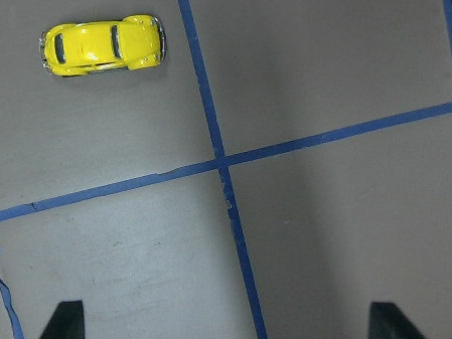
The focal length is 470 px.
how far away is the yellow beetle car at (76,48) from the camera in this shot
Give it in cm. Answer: 38.4 centimetres
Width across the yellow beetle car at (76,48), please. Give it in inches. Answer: 1.5 inches
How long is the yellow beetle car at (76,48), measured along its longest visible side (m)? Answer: 0.104 metres
